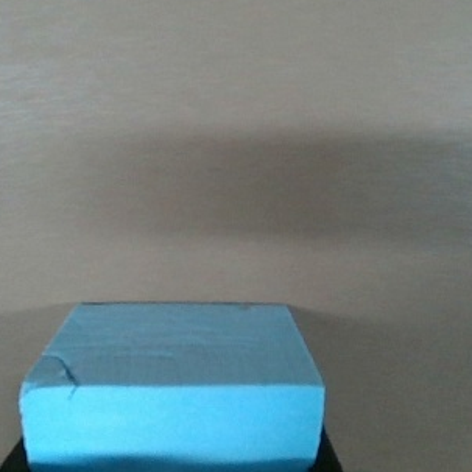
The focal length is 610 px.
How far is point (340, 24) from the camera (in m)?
0.16
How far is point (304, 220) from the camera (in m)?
0.17
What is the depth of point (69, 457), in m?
0.12
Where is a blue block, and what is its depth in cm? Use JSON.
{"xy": [173, 416], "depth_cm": 12.3}
